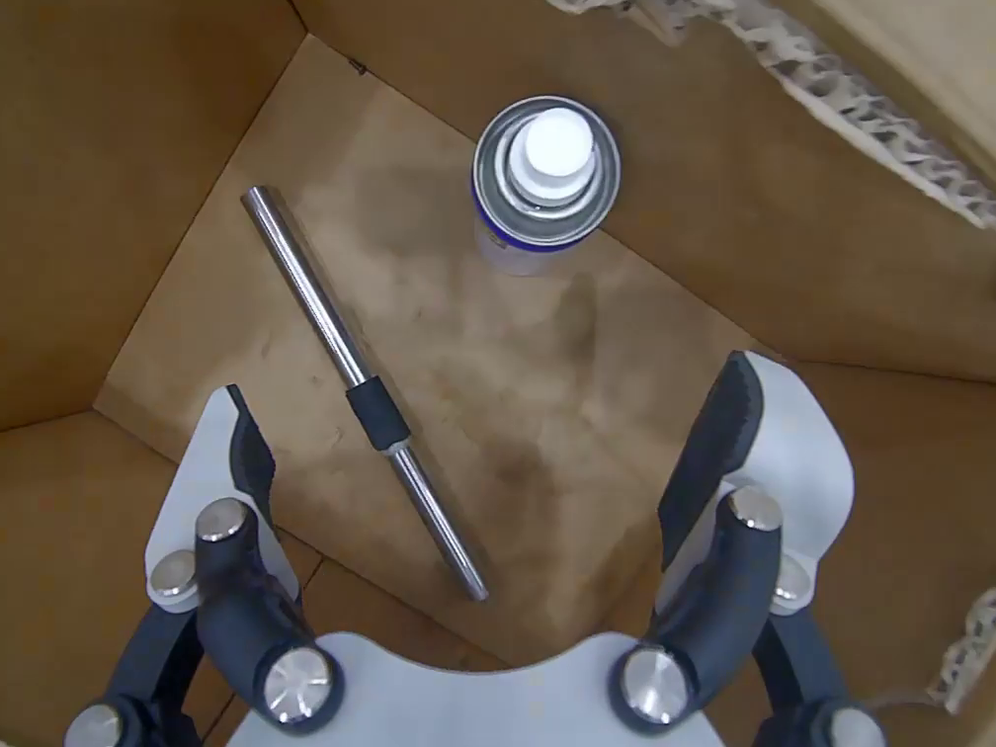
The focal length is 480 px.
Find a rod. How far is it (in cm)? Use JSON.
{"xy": [364, 389], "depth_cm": 22.2}
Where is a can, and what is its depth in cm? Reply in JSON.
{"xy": [547, 184], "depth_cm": 12.6}
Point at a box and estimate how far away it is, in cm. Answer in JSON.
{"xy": [79, 142], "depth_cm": 15.5}
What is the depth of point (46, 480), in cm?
18.7
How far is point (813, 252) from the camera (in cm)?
13.9
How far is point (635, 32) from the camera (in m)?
0.101
